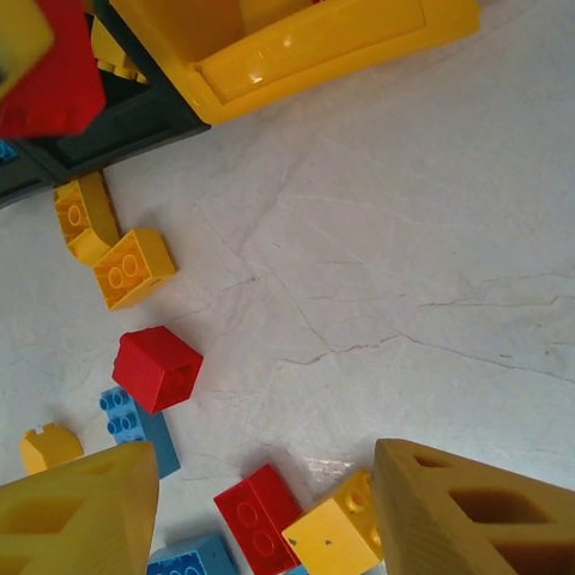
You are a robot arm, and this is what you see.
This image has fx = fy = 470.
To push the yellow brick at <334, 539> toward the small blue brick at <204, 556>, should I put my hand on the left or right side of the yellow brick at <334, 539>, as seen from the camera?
right
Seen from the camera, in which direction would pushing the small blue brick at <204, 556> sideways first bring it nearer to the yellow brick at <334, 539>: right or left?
right
